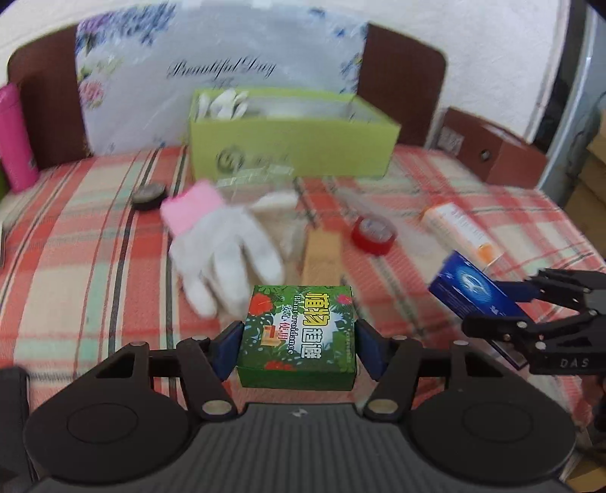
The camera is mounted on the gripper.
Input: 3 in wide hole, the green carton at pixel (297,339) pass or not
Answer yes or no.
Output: Yes
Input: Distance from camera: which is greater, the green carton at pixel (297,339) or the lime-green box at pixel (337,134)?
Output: The lime-green box
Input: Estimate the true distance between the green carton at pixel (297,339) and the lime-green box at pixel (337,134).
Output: 28.9 cm
